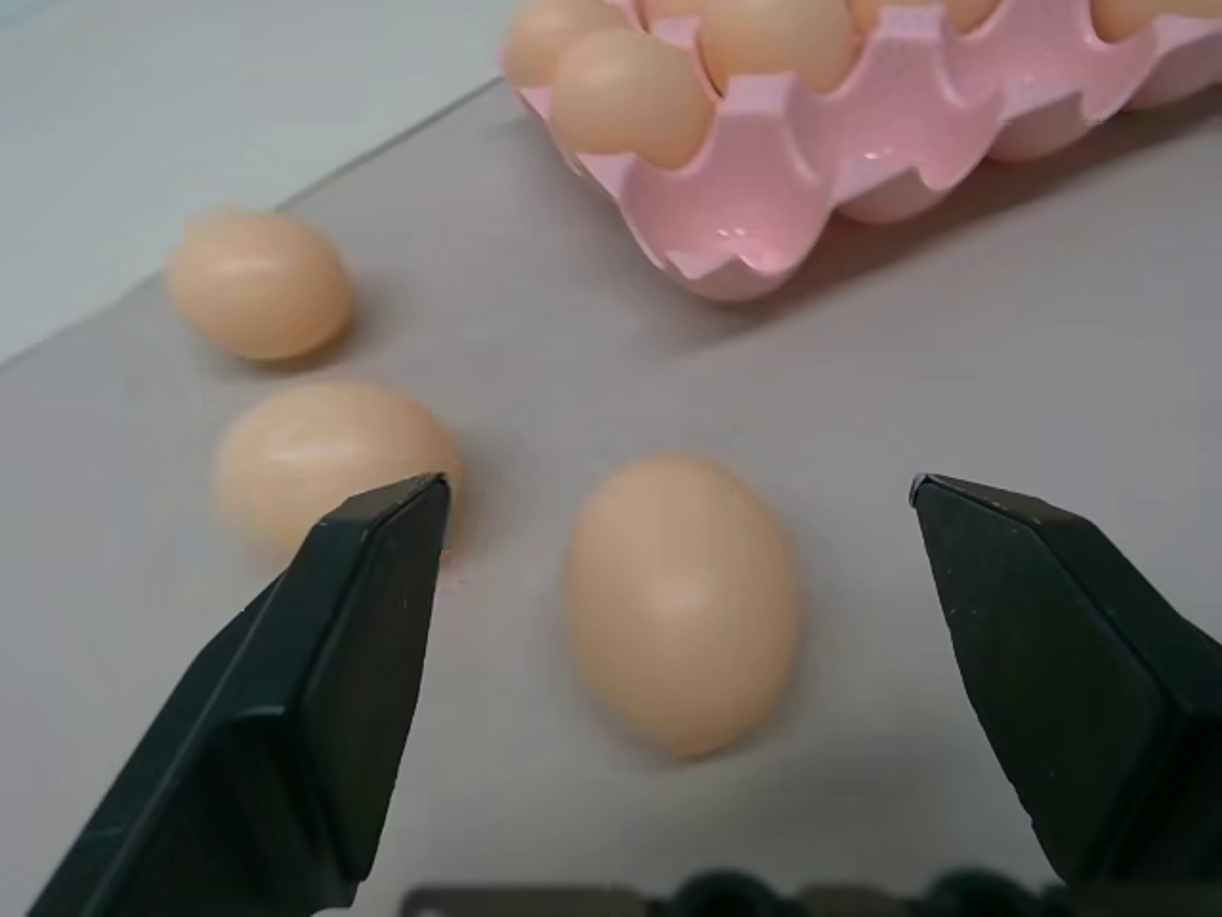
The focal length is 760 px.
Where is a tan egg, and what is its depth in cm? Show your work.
Location: (260, 281)
Edge pixels: (168, 285), (352, 285)
Apparent size = 352 − 168 = 184 px
Real size ≈ 4.6 cm
Depth = focal length × real size ÷ apparent size = 760 × 4.6 ÷ 184 = 19.0 cm
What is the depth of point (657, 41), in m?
0.195
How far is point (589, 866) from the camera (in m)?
0.118
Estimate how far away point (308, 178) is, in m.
0.268
